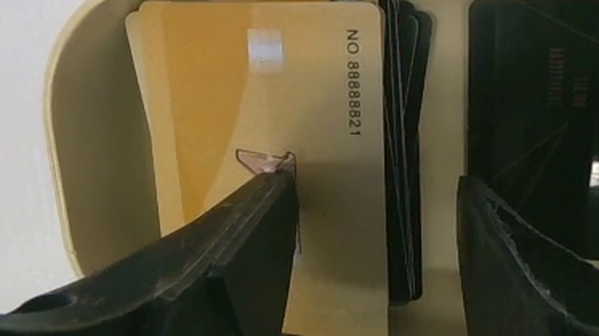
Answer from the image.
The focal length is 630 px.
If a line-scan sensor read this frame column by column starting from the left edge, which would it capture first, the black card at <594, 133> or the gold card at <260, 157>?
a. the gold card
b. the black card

a

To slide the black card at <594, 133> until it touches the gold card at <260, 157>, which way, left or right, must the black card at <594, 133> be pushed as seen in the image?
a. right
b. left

b

